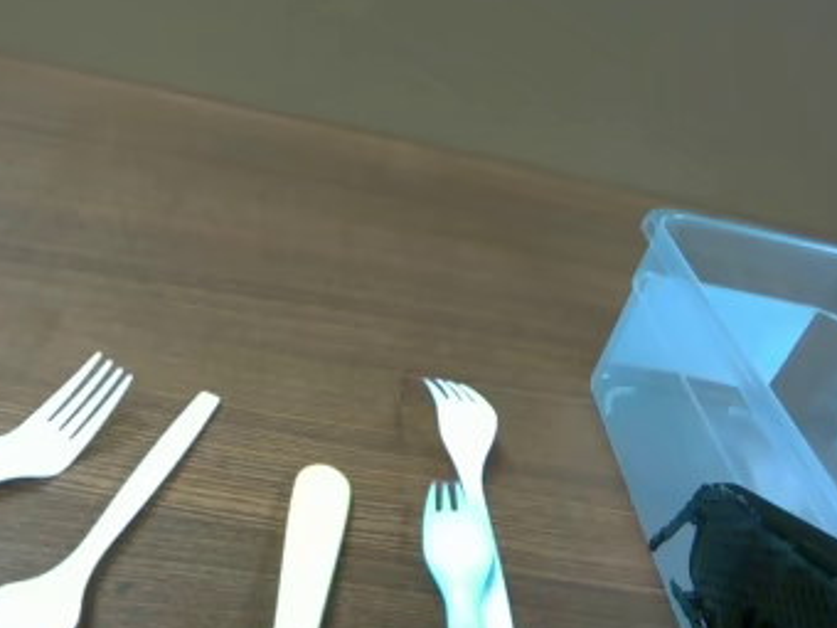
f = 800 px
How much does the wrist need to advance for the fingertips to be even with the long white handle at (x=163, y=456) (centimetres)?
Close to 17.3 centimetres.

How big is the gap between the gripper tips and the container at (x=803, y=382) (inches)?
Roughly 16.1 inches.

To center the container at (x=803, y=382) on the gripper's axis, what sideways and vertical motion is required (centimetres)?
The in-plane displacement from the gripper axis to the container at (x=803, y=382) amounts to 25.3 centimetres to the right and 17.5 centimetres down.

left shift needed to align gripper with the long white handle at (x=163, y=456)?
yes

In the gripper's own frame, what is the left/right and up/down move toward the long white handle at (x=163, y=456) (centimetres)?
Shift 5.9 centimetres to the left and 14.1 centimetres down.

